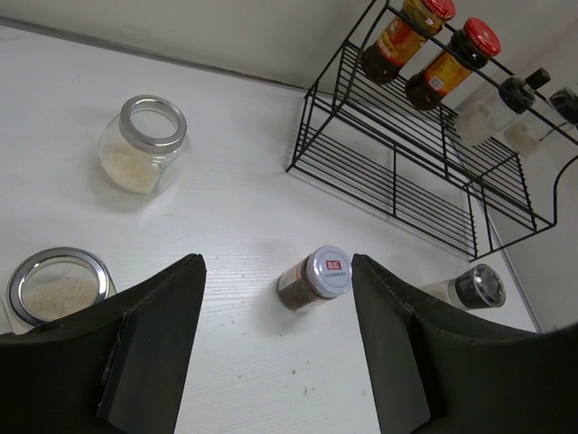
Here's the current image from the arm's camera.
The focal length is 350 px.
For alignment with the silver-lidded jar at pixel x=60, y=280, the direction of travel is left.
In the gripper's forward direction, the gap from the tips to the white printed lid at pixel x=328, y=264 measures 5.5 in.
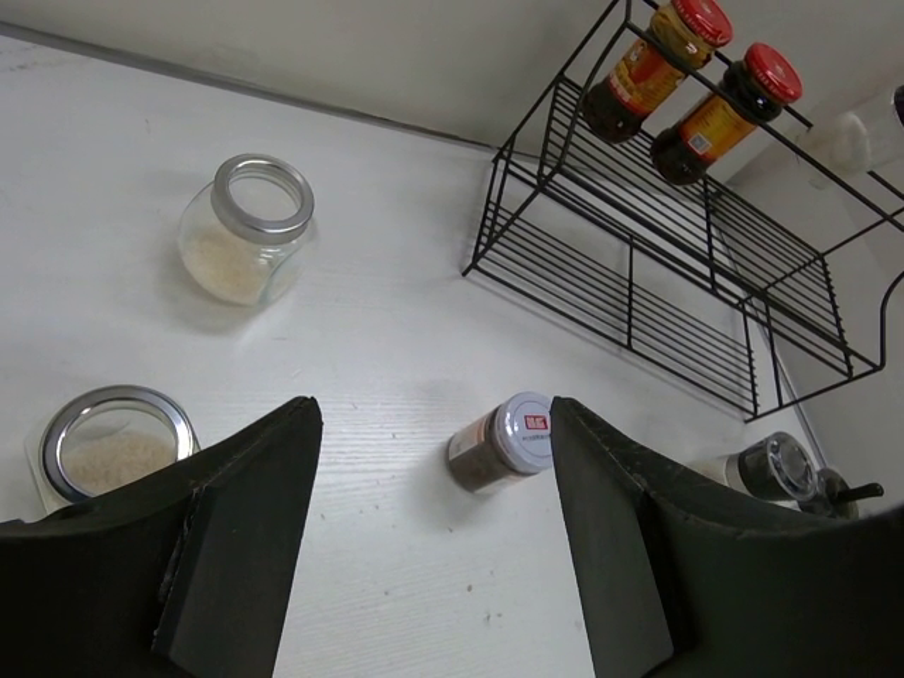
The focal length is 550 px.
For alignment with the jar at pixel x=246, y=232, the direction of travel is left.
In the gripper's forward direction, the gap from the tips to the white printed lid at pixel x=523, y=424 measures 5.3 in.
